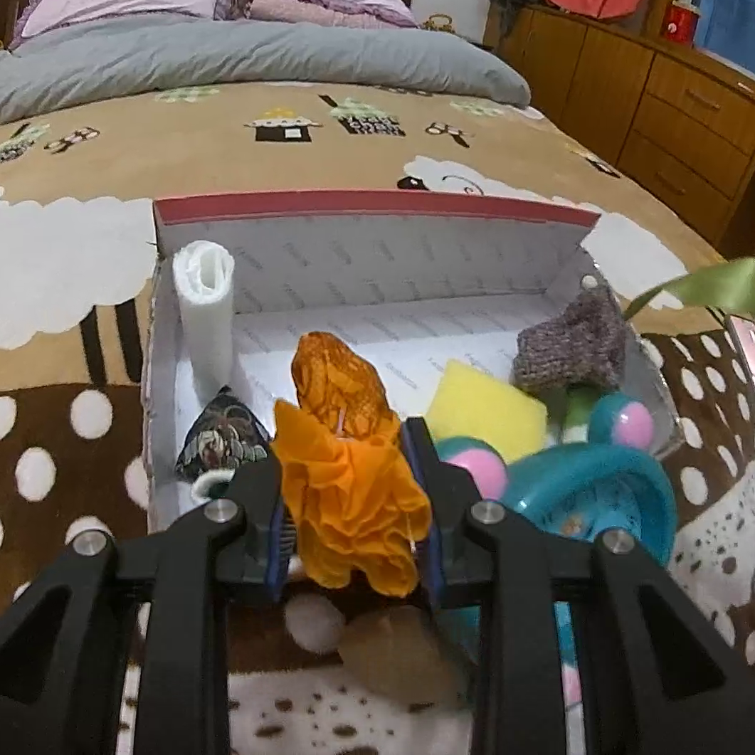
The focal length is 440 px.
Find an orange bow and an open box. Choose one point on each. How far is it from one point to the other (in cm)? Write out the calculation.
Orange bow: at (347, 470), depth ≈ 8.6 cm
Open box: at (366, 210), depth ≈ 22.6 cm
Gap in the image plane ≈ 8.9 cm
Depth gap = 22.6 - 8.6 = 14.0 cm
Straight-line distance = √(gap in the image plane² + depth gap²) = √(8.9² + 14.0²) = 16.6 cm
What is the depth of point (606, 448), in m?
0.131
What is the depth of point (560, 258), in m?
0.287
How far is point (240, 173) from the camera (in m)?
0.439
